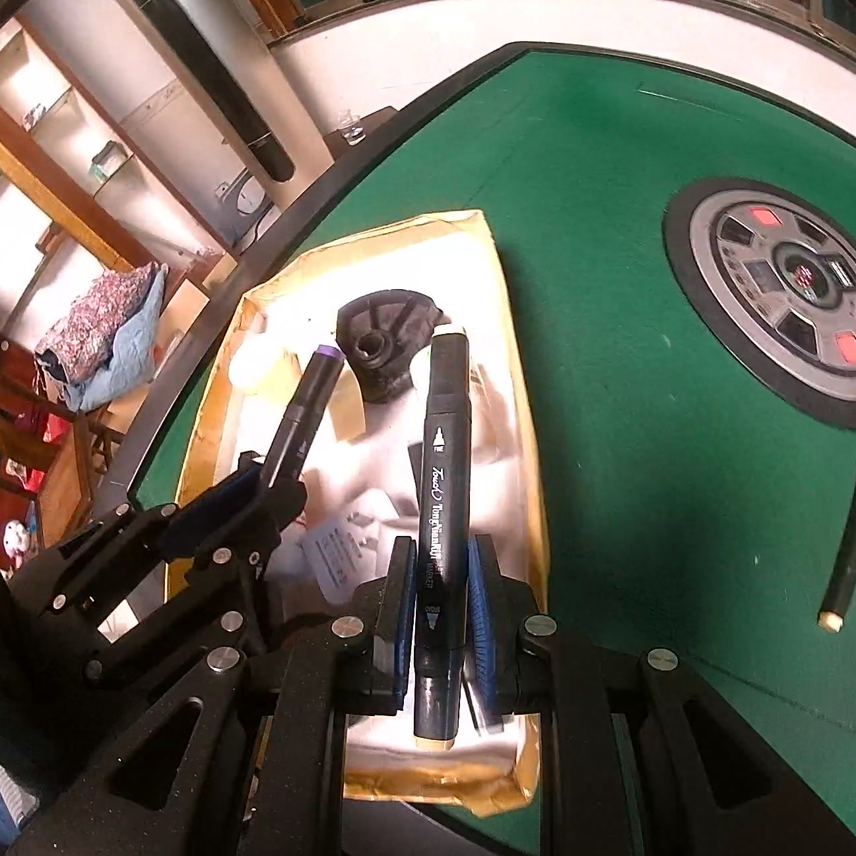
Q: How wide should I open the fingers to get around the cream cap near (443, 502) (metres)? Format: JSON
A: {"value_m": 0.014}
Q: What is the true 3D distance from the cream cap near (443, 502) to the bench near (631, 330) (metres)? Format: JSON
A: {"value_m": 0.142}
